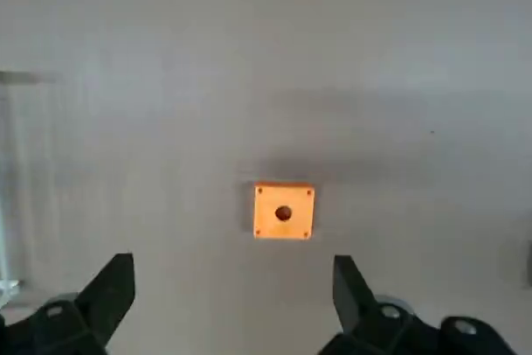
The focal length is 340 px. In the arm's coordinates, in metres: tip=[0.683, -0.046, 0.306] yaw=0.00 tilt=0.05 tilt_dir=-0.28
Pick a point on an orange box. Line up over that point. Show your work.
Orange box: pixel (284, 206)
Going straight down, the gripper lands at: (241, 155)
Offset right in the picture ≈ 0.057 m
Offset up in the picture ≈ -0.067 m
Picture right, in the arm's axes = (cos(yaw), sin(yaw)) = (cos(0.00), sin(0.00)) = (1.000, 0.000)
Picture up, in the arm's axes = (-sin(yaw), cos(yaw)) = (0.000, 1.000)
Move = offset right × picture right + offset up × picture up = 0.057 × (1.000, 0.000) + (-0.067) × (0.000, 1.000) = (0.057, -0.067) m
Goal = tip + move = (0.683, -0.046) + (0.057, -0.067) = (0.740, -0.113) m
Length of the move = √(0.057² + (-0.067)²) = 0.088 m
Lined up before moving (within 0.02 m)? 0.088 ≥ 0.02, so no
